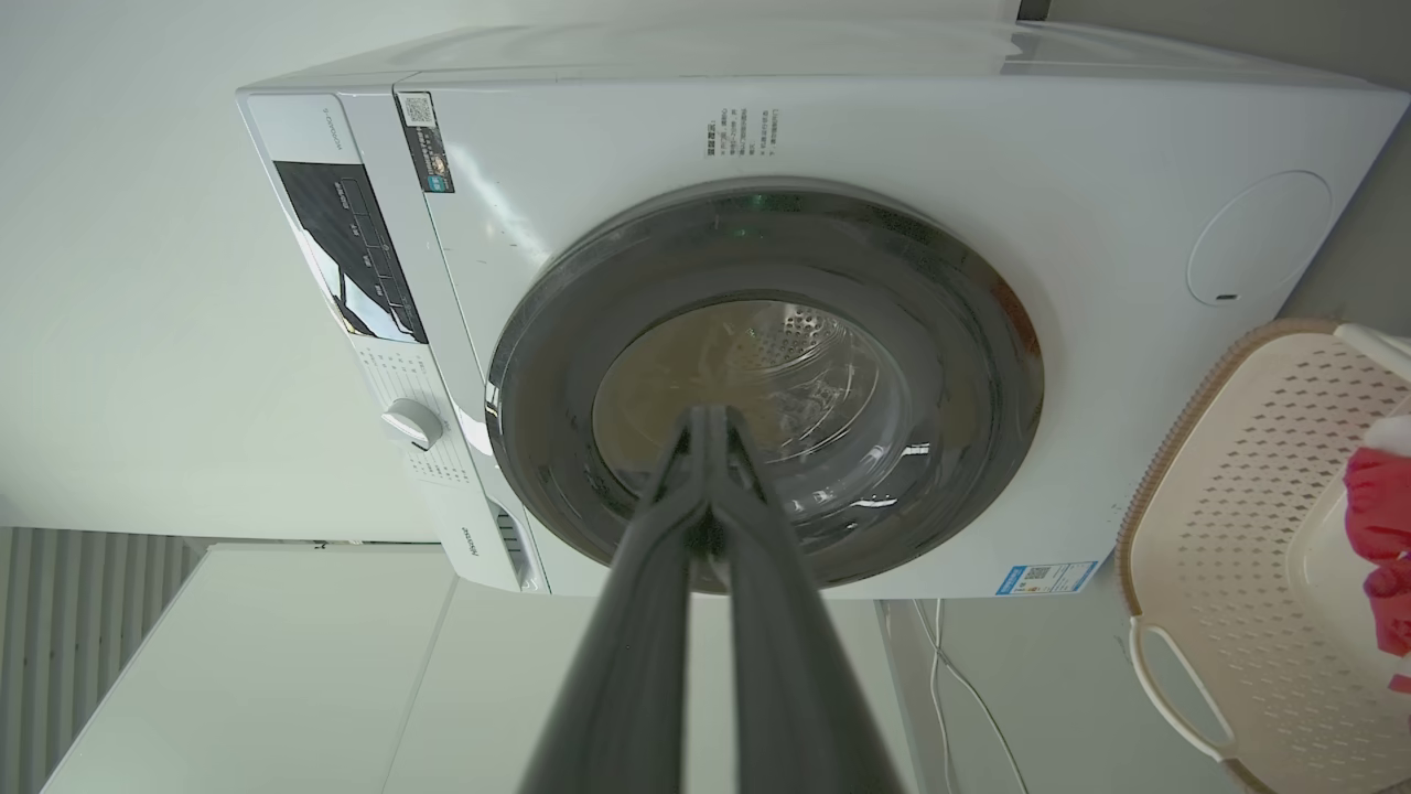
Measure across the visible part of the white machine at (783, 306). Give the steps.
True size ≈ 82.2 cm
Edges: (328, 301), (1274, 312)
Apparent size = sqrt((1274 - 328)^2 + (312 - 301)^2) = 946 px
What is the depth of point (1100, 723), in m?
0.72
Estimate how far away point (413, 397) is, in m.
0.54
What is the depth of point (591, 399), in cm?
49.9
